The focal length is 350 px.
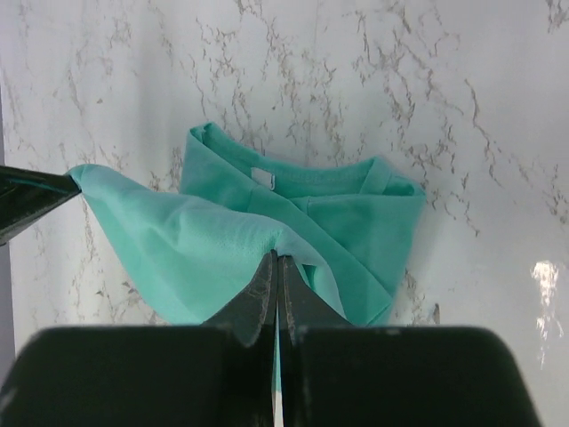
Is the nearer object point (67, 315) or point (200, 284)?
point (200, 284)

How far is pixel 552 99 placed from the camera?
0.19m

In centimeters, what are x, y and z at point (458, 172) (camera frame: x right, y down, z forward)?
(11.3, -2.7, 22.3)

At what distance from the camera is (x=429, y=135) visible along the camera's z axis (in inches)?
9.05

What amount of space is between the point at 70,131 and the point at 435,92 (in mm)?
458

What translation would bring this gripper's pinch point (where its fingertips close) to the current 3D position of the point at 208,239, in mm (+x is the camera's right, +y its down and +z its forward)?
(-37, -7, 34)

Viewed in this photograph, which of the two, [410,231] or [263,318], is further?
[410,231]

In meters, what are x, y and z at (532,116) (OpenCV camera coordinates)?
(0.145, -0.056, 0.200)

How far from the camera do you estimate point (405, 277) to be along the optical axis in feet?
0.81

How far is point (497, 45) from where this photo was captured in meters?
0.20

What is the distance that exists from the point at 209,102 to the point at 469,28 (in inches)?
8.65

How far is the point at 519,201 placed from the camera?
0.679ft

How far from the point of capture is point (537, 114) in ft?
0.65

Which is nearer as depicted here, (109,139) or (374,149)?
(374,149)

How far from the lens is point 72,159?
472 millimetres

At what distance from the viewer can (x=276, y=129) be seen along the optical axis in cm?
29.3

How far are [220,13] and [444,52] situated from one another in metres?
0.20

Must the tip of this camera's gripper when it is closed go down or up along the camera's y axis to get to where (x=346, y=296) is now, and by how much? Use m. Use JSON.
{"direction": "down", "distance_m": 0.038}

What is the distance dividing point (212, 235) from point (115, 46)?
337 millimetres

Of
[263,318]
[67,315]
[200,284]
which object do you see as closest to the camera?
[263,318]

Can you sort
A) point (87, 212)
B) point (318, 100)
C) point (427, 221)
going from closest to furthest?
point (427, 221) < point (318, 100) < point (87, 212)

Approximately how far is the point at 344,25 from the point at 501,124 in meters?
0.13

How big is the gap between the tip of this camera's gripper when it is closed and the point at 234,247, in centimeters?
3.5

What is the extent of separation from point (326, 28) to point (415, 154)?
4.62 inches

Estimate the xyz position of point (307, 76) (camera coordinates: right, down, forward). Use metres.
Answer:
(0.019, -0.109, 0.273)

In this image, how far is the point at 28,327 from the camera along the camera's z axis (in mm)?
606

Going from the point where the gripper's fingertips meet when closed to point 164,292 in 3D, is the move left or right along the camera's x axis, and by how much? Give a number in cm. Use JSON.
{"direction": "left", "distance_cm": 7.3}
